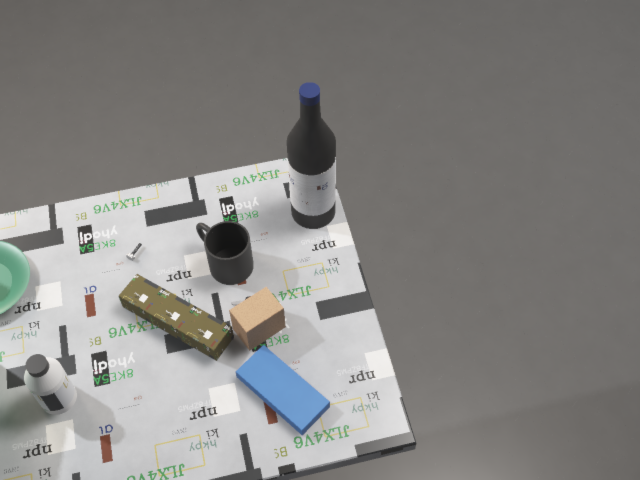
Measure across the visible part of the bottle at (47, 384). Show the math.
Real size ≈ 5.3 cm
Edge pixels: (33, 394), (65, 372)
Size in the image = √((65 − 33)² + (394 − 372)²) = 39 px
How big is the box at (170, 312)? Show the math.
Real size ≈ 18.9 cm
Edge pixels: (125, 287), (227, 345)
Size in the image = √((227 − 125)² + (345 − 287)²) = 117 px
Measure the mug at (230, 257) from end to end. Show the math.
Real size ≈ 10.2 cm
Edge pixels: (219, 222), (239, 282)
Size in the image = √((239 − 219)² + (282 − 222)²) = 63 px
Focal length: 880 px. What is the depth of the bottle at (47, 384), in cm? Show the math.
Depth = focal length × real size ÷ size in the image = 880 × 5.3 ÷ 39 = 119.6 cm
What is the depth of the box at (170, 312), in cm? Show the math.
Depth = focal length × real size ÷ size in the image = 880 × 18.9 ÷ 117 = 142.2 cm
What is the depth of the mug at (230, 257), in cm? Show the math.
Depth = focal length × real size ÷ size in the image = 880 × 10.2 ÷ 63 = 142.5 cm
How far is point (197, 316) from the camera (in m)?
1.351
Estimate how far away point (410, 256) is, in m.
2.472
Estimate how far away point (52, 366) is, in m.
1.240
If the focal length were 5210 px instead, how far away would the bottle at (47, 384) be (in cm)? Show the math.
Depth = focal length × real size ÷ size in the image = 5210 × 5.3 ÷ 39 = 708.0 cm
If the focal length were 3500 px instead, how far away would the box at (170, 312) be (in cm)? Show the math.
Depth = focal length × real size ÷ size in the image = 3500 × 18.9 ÷ 117 = 565.4 cm
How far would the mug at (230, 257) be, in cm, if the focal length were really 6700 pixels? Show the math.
Depth = focal length × real size ÷ size in the image = 6700 × 10.2 ÷ 63 = 1084.8 cm
